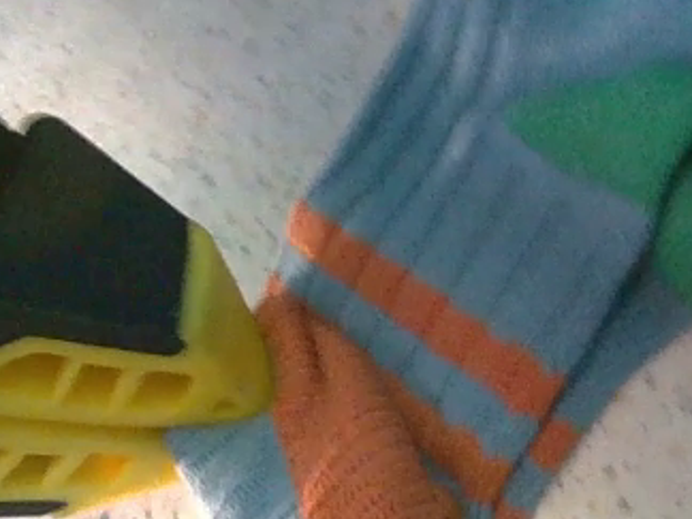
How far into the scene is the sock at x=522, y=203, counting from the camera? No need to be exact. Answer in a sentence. In this image, the depth of the sock at x=522, y=203 is roughly 6 inches.
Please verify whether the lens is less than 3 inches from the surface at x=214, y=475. No.
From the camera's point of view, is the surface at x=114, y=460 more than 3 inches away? Yes.
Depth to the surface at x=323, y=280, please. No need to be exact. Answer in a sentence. The distance from the camera to the surface at x=323, y=280 is 7 inches.
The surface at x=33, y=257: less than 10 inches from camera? Yes.
